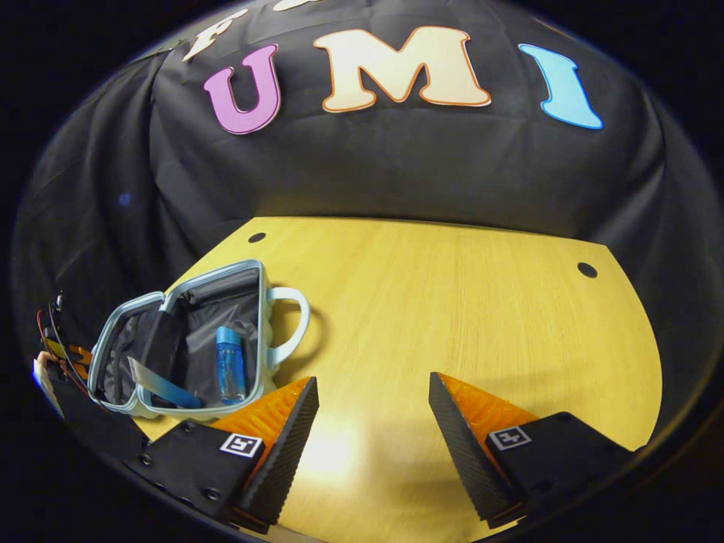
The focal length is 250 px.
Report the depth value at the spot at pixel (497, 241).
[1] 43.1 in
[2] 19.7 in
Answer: [2]
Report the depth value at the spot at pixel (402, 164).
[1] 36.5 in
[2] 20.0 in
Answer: [2]
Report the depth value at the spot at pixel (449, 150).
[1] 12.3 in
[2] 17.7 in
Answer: [2]
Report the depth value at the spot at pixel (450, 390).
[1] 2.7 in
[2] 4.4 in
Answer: [2]
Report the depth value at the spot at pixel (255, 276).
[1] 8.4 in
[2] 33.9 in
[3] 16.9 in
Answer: [3]
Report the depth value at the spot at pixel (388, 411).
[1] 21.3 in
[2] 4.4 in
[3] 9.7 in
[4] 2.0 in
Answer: [3]
